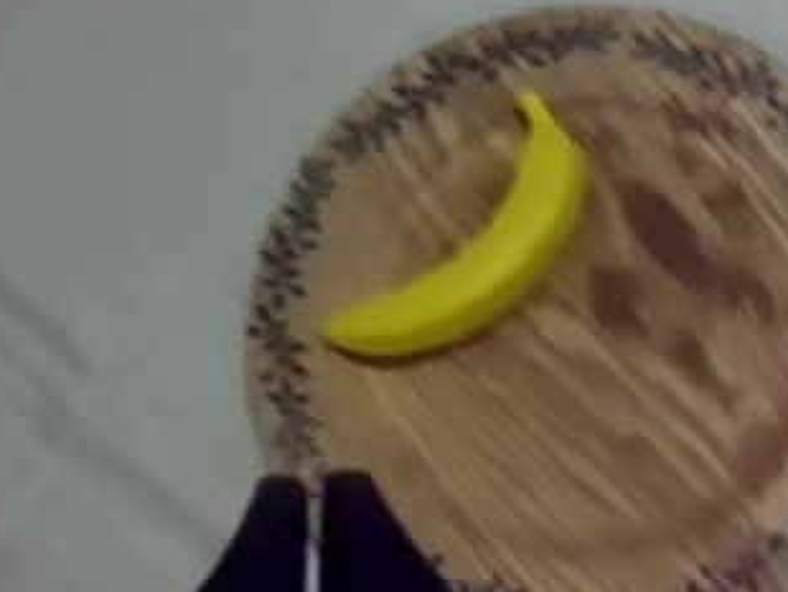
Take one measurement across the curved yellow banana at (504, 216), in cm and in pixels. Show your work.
Actual size ≈ 14.4 cm
Opposite edges: (384, 358), (572, 137)
Size in pixels = √((572 − 384)² + (358 − 137)²) = 290 px
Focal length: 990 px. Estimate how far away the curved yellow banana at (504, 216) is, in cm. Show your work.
Depth = focal length × actual size ÷ size in pixels = 990 × 14.4 ÷ 290 = 49.2 cm
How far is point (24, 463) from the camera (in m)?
0.525
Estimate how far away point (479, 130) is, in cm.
50.0
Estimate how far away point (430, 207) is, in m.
0.495
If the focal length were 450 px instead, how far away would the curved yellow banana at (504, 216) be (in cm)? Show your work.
Depth = focal length × actual size ÷ size in pixels = 450 × 14.4 ÷ 290 = 22.3 cm
